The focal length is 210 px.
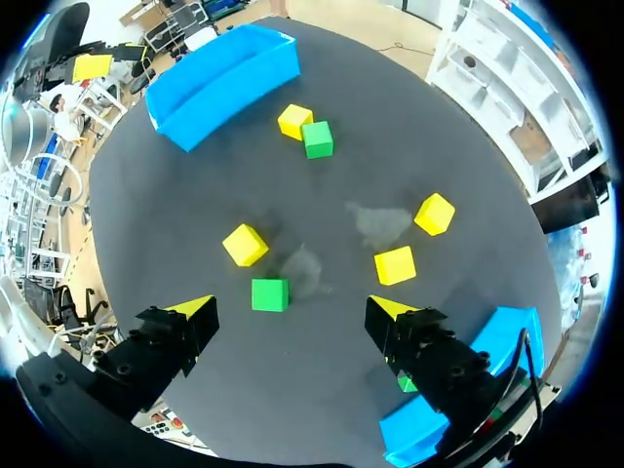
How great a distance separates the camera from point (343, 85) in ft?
0.80

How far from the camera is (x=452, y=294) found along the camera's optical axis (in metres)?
0.17

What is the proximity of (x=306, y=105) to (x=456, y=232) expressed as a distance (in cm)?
24.9

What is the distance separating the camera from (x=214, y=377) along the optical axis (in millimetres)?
197

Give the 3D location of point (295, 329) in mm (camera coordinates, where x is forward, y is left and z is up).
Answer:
(197, 4, -106)

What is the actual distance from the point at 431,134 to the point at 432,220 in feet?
0.43

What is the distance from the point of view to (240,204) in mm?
233

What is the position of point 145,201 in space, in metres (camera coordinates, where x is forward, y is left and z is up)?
(0.263, 0.246, 0.042)

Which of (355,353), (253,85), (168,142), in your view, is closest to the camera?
(355,353)

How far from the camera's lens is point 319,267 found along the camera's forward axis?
20.5 centimetres

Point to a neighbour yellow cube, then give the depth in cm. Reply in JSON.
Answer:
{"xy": [245, 244], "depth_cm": 19.2}

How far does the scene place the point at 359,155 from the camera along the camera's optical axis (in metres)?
0.22

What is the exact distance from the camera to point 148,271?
23.9cm

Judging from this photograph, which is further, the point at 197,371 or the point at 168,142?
the point at 168,142

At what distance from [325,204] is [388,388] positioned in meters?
0.23

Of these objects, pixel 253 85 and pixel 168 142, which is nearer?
pixel 253 85

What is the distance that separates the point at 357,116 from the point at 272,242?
190 millimetres

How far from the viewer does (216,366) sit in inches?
7.88
